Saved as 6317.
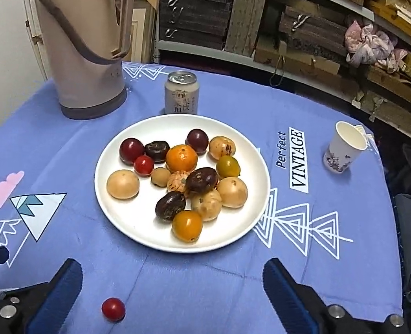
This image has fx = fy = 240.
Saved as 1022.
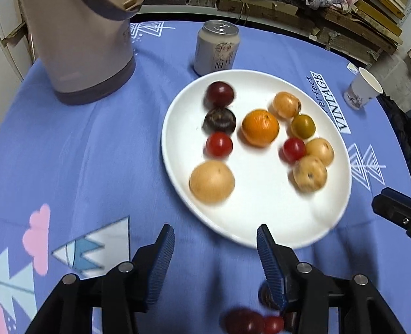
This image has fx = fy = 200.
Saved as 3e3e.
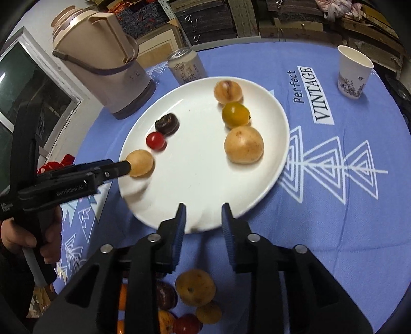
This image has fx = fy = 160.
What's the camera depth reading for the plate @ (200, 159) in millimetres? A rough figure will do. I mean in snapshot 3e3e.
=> 214
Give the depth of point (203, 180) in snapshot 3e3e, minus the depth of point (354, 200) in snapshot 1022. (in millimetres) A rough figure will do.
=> -50
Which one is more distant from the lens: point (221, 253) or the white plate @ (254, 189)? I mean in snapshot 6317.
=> white plate @ (254, 189)
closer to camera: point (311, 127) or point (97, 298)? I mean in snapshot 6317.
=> point (97, 298)
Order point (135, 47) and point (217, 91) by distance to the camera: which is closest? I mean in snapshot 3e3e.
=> point (217, 91)
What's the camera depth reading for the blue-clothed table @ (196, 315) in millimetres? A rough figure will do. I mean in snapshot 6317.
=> 245
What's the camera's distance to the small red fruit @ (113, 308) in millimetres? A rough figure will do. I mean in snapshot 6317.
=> 218
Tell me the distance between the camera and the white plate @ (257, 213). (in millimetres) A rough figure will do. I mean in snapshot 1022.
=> 216
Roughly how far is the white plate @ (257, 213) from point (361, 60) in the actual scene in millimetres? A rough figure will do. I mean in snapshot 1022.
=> 1594
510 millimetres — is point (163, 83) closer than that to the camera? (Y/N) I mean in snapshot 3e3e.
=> Y.
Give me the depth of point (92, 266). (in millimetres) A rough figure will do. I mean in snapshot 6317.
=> 265
